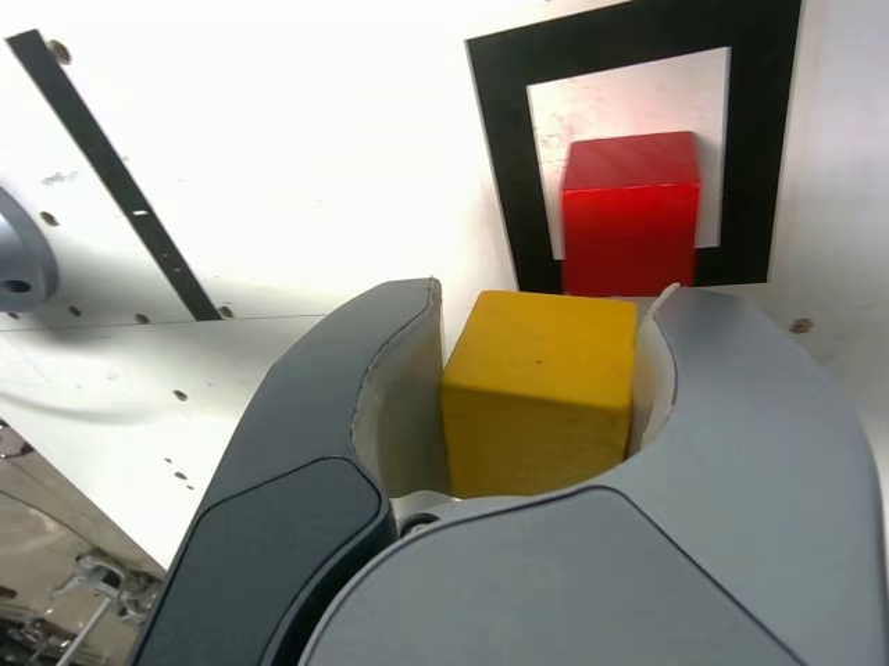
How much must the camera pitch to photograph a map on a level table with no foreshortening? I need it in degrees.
approx. 43°
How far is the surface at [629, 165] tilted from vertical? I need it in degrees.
approx. 0°
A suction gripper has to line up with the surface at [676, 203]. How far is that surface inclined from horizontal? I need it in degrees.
approx. 3°
